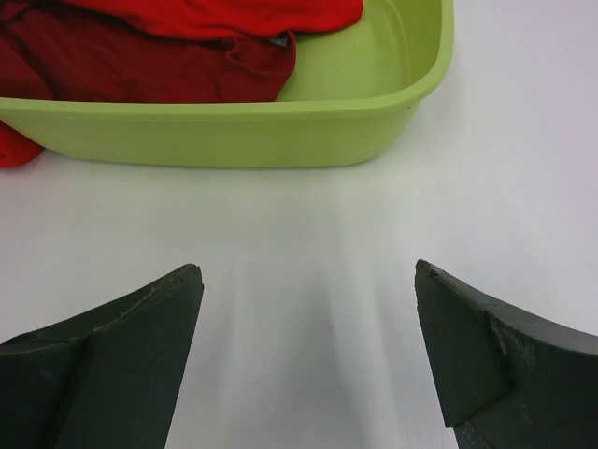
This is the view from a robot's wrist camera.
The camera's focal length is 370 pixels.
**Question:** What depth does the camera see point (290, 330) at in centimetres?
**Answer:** Approximately 22.0 cm.

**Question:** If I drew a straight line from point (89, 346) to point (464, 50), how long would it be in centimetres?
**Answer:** About 39.4 cm, straight-line.

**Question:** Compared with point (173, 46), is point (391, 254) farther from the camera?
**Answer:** No

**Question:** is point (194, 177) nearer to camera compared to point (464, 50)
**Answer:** Yes

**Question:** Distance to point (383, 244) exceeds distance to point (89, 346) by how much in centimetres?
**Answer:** Point (383, 244) sits 17.2 cm further back.

